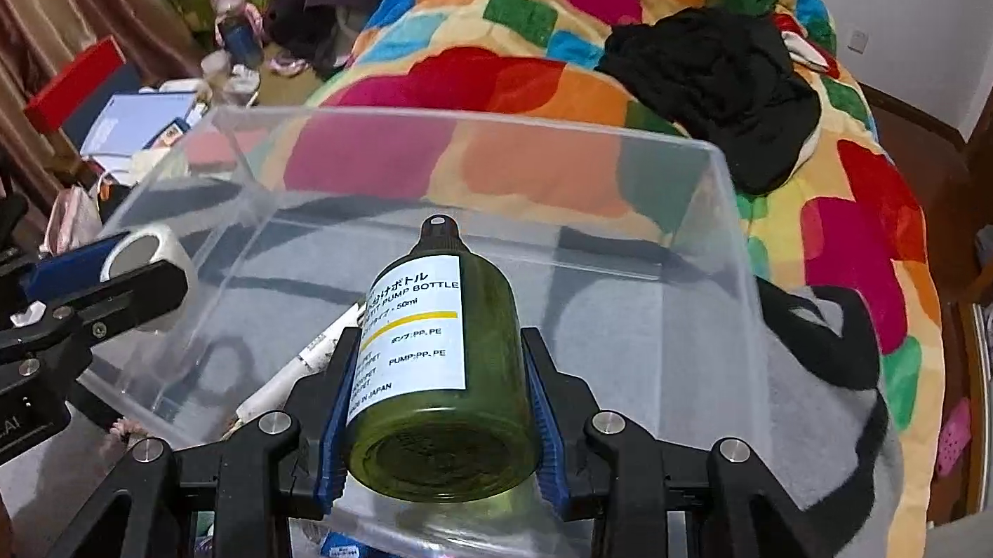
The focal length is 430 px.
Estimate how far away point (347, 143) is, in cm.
20.9
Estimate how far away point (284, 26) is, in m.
0.824
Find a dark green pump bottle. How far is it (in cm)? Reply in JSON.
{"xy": [438, 413], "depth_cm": 7.2}
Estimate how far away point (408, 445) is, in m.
0.079
